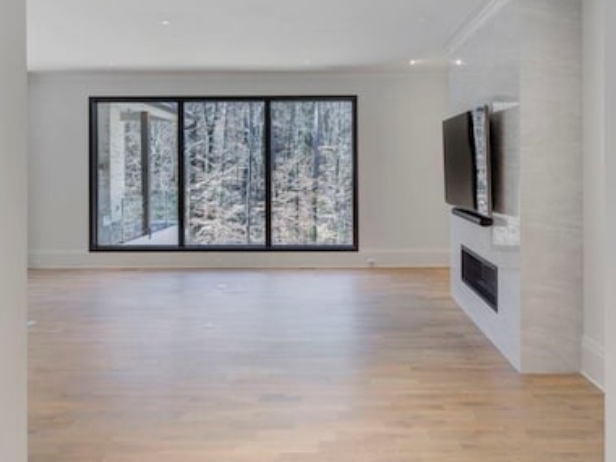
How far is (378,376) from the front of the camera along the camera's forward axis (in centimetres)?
491

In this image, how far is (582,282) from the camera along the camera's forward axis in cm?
512

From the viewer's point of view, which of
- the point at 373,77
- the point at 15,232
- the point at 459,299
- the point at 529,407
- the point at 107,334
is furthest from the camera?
the point at 373,77

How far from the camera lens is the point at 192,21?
23.2 feet

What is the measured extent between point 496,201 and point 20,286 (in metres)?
4.25

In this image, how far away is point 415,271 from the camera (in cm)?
1062

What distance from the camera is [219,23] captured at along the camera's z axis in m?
7.14

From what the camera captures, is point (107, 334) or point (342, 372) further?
point (107, 334)

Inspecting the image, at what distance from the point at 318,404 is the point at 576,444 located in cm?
148

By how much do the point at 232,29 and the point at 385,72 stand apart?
380cm

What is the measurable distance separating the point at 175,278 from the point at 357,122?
144 inches

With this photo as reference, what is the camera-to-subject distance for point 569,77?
203 inches

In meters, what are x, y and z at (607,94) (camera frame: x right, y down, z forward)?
(1.08, -0.49, 2.57)

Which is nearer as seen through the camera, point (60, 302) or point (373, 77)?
point (60, 302)

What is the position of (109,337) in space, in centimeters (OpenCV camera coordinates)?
(-175, 94, 617)

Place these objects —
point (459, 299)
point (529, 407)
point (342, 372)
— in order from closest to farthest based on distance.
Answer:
point (529, 407) → point (342, 372) → point (459, 299)

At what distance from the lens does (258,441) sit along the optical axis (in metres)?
3.66

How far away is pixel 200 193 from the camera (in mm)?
11072

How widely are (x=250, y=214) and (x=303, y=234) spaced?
897 millimetres

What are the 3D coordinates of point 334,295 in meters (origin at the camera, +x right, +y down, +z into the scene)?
(0.32, 0.77, 8.38)

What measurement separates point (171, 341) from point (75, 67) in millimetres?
5636

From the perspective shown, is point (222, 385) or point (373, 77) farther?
point (373, 77)

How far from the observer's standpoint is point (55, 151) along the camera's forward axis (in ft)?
35.7
